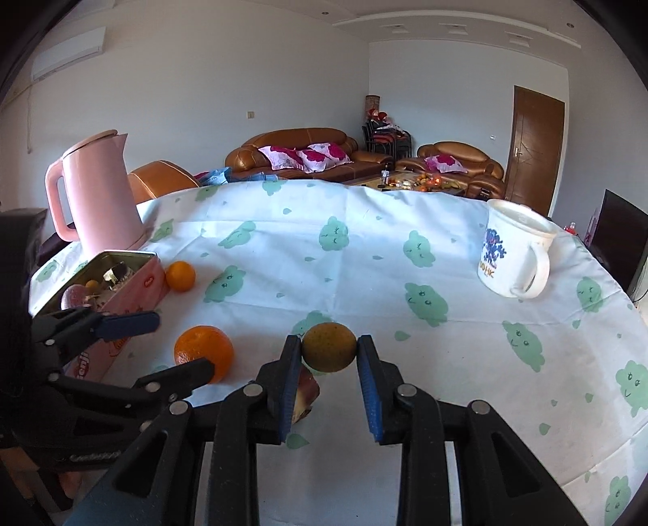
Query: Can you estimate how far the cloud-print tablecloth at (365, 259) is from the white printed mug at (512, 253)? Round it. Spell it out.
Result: seven inches
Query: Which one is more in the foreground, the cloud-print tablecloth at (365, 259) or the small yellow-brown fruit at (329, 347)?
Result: the small yellow-brown fruit
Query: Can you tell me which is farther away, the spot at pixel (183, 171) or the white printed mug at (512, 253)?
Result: the spot at pixel (183, 171)
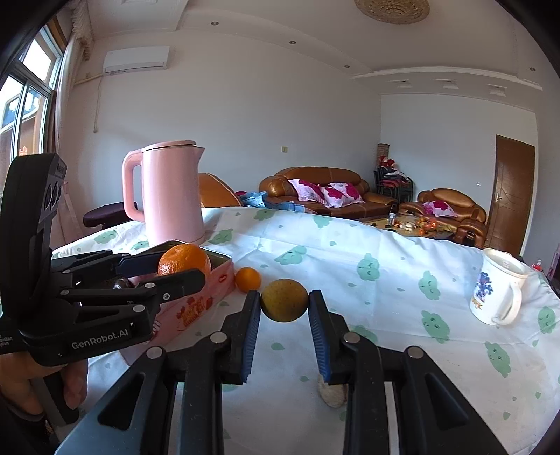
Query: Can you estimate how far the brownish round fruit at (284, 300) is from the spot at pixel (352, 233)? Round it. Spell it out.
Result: thirteen inches
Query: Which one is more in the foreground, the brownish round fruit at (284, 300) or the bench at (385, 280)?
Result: the brownish round fruit
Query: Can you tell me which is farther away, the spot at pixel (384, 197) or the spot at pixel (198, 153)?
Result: the spot at pixel (384, 197)
